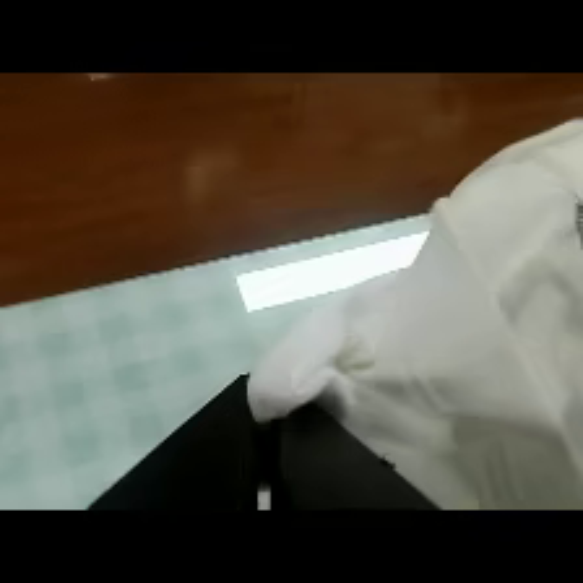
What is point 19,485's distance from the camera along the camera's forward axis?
2.261 ft

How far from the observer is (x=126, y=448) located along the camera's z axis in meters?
0.723
